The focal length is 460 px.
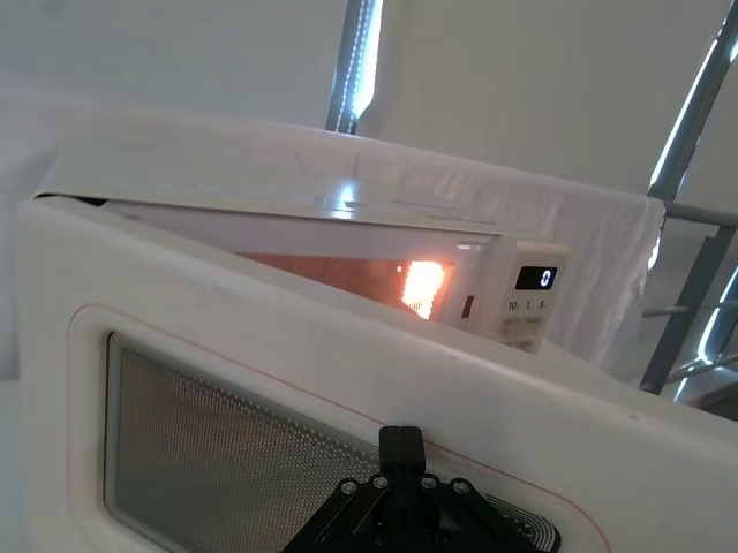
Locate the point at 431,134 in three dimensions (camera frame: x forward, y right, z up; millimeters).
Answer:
(1004, 129, 313)

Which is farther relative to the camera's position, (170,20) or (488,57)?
(488,57)

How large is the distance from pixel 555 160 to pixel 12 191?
115.7cm

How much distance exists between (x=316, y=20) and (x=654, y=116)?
43.06 inches

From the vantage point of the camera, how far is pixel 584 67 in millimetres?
1138

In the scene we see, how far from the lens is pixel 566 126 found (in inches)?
46.71

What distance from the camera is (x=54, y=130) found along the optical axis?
18.59 inches

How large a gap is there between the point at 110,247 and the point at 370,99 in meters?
0.783

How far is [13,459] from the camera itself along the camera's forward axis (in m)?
0.380

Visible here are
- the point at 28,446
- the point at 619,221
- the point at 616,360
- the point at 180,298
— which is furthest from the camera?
the point at 616,360

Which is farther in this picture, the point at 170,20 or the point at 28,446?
the point at 170,20

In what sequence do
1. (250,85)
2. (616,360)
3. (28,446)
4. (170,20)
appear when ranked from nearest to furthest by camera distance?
(28,446)
(170,20)
(250,85)
(616,360)

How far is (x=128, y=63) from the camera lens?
2.283 feet

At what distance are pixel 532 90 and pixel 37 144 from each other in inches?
39.48

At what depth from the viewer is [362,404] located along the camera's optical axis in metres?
0.174

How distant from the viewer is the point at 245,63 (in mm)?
780

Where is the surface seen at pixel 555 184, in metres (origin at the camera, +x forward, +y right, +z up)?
(0.948, 0.378, 0.191)

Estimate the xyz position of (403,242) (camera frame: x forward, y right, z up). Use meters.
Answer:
(0.360, 0.023, 0.027)

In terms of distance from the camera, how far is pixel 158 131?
0.523 m

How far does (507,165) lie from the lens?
1.139 meters

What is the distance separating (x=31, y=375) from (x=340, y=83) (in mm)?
769

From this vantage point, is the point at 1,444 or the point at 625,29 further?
the point at 625,29

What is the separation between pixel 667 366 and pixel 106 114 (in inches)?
77.63
